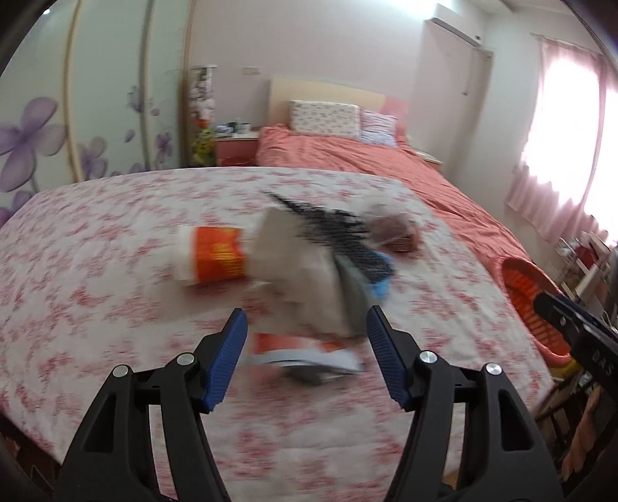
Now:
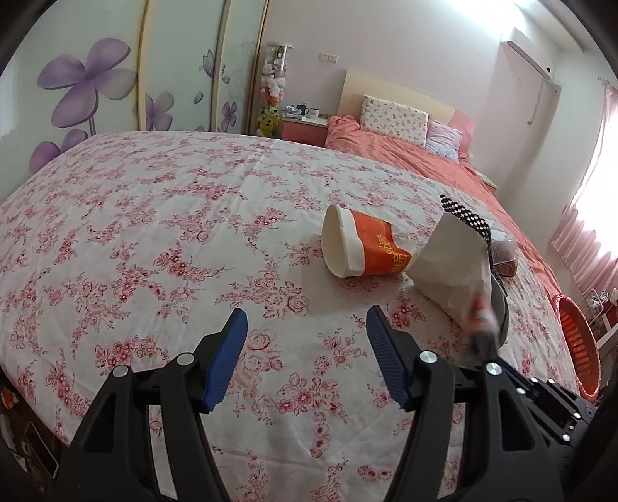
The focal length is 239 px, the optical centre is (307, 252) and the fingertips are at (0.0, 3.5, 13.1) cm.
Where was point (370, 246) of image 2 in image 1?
[203, 256]
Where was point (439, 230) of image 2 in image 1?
[265, 227]
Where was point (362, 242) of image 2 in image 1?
[195, 254]
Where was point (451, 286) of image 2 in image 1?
[286, 279]
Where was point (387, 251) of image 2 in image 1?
[219, 257]
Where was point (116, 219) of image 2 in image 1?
[48, 270]
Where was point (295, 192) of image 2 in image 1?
[175, 218]
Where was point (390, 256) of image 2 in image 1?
[218, 261]
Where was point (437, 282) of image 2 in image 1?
[275, 278]
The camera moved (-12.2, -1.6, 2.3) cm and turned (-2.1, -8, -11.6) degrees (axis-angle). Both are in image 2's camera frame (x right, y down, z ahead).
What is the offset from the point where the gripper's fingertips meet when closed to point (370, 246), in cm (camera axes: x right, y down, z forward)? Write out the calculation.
Match in image 1: (203, 256)
Lens distortion: too large to triangulate
Depth by eye ≈ 19.8 cm
Right of the camera ≈ 5.4 cm
Down from the camera ≈ -0.5 cm
From the fingertips = (right, down, depth) - fingertips = (5.4, -0.5, 19.8) - (0.0, 3.5, 13.1) = (5.4, -4.0, 6.7) cm
Would the fingertips close on that exact spot? no
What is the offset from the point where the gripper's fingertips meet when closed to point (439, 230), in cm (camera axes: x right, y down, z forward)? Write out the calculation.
Match in image 1: (265, 227)
Lens distortion: too large to triangulate
Depth by eye ≈ 19.0 cm
Right of the camera ≈ 11.8 cm
Down from the camera ≈ -2.0 cm
From the fingertips = (right, down, depth) - fingertips = (11.8, -2.0, 19.0) - (0.0, 3.5, 13.1) = (11.8, -5.5, 5.9) cm
Would the fingertips close on that exact spot? no
